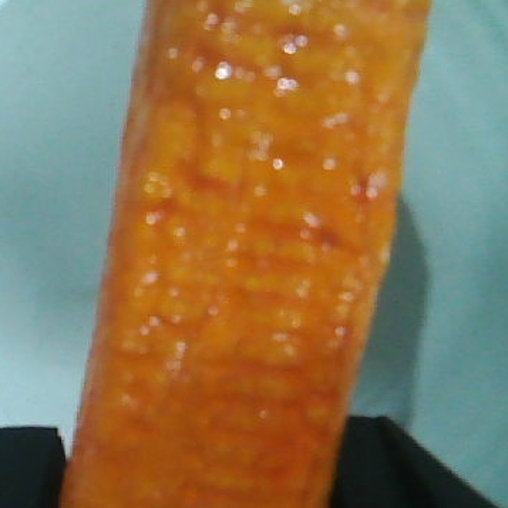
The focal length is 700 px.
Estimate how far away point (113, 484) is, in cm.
8.9
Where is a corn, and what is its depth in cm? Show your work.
Pixel: (273, 86)
Endpoints: (106, 278), (369, 323)
Size in pixels = √((369 - 106)² + (323 - 278)²) = 267 px
Physical size ≈ 3.5 cm
Depth = focal length · physical size / size in pixels = 700 · 3.5 / 267 = 9.2 cm
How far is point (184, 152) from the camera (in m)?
0.086
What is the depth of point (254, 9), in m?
0.084
